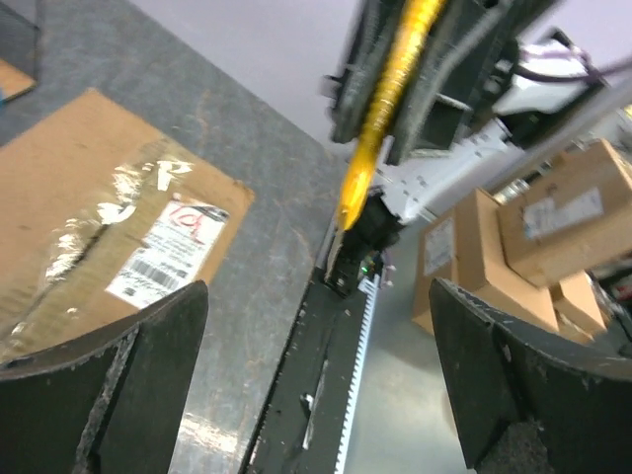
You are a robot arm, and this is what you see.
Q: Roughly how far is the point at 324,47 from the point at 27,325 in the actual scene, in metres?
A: My estimate is 0.724 metres.
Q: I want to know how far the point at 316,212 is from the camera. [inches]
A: It's 29.5 inches away.
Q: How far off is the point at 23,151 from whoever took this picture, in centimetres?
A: Close to 29.9 centimetres.
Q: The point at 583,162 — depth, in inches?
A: Close to 26.4 inches.
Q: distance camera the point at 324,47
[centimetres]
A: The point at 324,47 sits about 78.2 centimetres away.
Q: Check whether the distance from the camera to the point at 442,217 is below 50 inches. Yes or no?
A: Yes.
